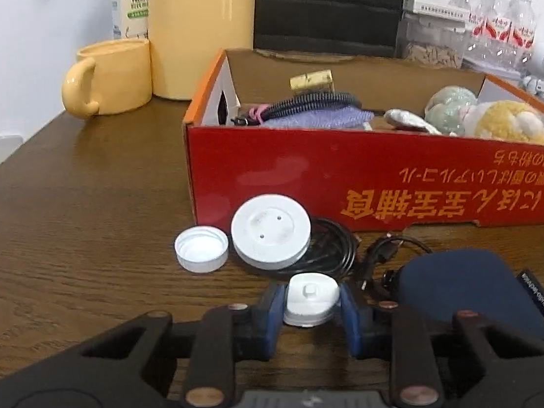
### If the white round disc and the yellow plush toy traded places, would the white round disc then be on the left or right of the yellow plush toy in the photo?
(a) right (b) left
(a)

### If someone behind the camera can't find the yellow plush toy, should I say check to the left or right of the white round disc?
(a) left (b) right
(b)

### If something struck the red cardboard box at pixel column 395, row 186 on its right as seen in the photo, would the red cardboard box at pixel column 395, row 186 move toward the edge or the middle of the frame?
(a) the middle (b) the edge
(a)

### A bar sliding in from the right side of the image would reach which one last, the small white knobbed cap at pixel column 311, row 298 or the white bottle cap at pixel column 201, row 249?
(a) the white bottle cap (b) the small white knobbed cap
(a)

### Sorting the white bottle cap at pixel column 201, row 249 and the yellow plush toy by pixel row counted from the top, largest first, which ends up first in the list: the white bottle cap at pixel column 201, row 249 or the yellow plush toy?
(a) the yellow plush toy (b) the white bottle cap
(b)

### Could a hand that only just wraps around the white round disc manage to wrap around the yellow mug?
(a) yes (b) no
(b)

